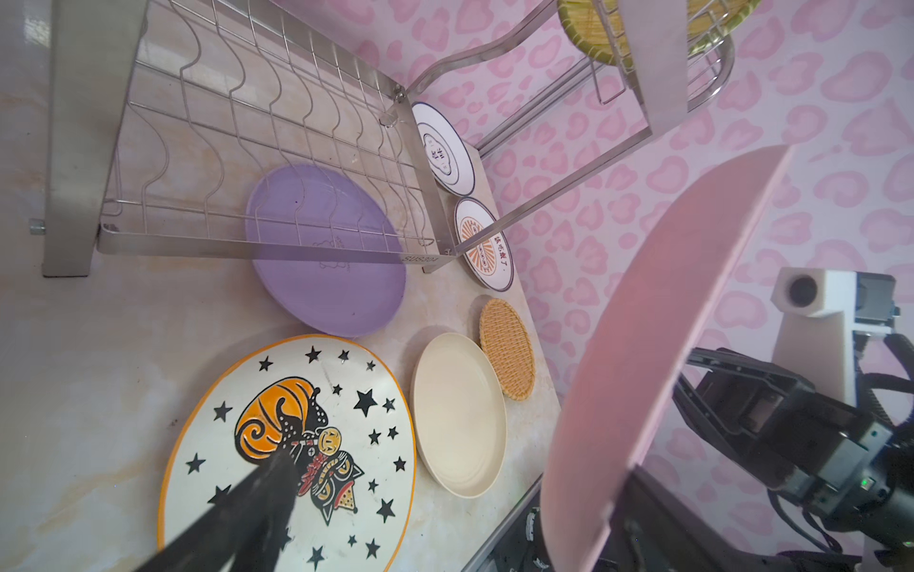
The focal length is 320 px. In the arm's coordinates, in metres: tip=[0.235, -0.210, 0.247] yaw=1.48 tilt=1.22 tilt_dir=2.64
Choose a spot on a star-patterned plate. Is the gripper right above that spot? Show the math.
Star-patterned plate: pixel (309, 400)
Going straight down, the gripper lands at: (200, 494)
Gap right in the picture ≈ 0.066 m
Gap up in the picture ≈ 0.072 m
Picture right, in the arm's axes = (cos(yaw), sin(yaw)) = (cos(1.48), sin(1.48)) = (0.091, 0.996)
Picture up, in the arm's axes = (-sin(yaw), cos(yaw)) = (-0.996, 0.091)
Move = gap right · picture right + gap up · picture up = 0.066 · (0.091, 0.996) + 0.072 · (-0.996, 0.091) = (-0.066, 0.072) m
Target = tip + move = (0.235, -0.210) + (-0.066, 0.072) = (0.169, -0.138) m
Length of the move = √((-0.066)² + 0.072²) = 0.098 m
Lined up (within 0.02 m)? 0.098 ≥ 0.02, so no
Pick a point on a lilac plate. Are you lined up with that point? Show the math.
Lilac plate: pixel (344, 299)
Going straight down, the gripper lands at: (200, 494)
Gap right in the picture ≈ 0.085 m
Gap up in the picture ≈ 0.184 m
Picture right, in the arm's axes = (cos(yaw), sin(yaw)) = (cos(1.48), sin(1.48)) = (0.091, 0.996)
Picture up, in the arm's axes = (-sin(yaw), cos(yaw)) = (-0.996, 0.091)
Move = gap right · picture right + gap up · picture up = 0.085 · (0.091, 0.996) + 0.184 · (-0.996, 0.091) = (-0.176, 0.101) m
Target = tip + move = (0.235, -0.210) + (-0.176, 0.101) = (0.059, -0.109) m
Length of the move = √((-0.176)² + 0.101²) = 0.203 m
Lined up (within 0.02 m)? 0.203 ≥ 0.02, so no
